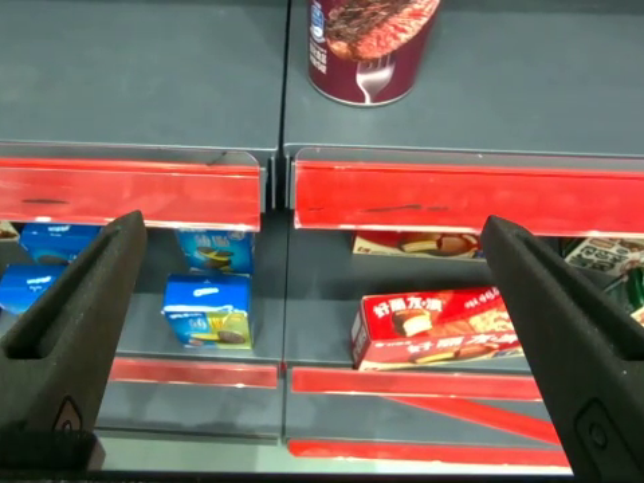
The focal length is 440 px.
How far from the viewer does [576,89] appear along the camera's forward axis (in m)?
0.263

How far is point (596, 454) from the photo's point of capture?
3.24 inches

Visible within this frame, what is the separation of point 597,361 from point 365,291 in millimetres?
500

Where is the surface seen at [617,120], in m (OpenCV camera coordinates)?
(0.160, -0.066, 0.252)

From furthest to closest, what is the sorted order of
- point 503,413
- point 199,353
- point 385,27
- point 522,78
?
point 503,413, point 199,353, point 522,78, point 385,27

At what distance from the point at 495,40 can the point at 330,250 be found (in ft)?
1.204

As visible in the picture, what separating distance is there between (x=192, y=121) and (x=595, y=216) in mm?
234

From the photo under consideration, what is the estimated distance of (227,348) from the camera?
525 millimetres

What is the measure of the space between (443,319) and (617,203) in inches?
9.69

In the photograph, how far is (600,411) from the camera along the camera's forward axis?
0.081m

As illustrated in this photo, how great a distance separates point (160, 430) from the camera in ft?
2.689

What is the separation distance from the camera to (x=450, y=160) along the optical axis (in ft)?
0.772

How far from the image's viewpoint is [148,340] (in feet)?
1.741

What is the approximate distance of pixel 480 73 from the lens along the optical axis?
10.50 inches

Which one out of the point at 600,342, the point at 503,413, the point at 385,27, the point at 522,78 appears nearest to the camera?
the point at 600,342

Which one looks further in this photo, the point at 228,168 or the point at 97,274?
the point at 228,168

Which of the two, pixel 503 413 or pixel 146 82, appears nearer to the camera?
pixel 146 82

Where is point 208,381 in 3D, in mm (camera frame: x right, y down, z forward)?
(-143, 177, 540)

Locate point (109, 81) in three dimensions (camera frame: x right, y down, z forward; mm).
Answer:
(-144, -108, 283)

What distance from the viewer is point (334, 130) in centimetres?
23.9

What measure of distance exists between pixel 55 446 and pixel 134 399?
85.2cm

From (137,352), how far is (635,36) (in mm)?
550

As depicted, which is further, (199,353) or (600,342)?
(199,353)
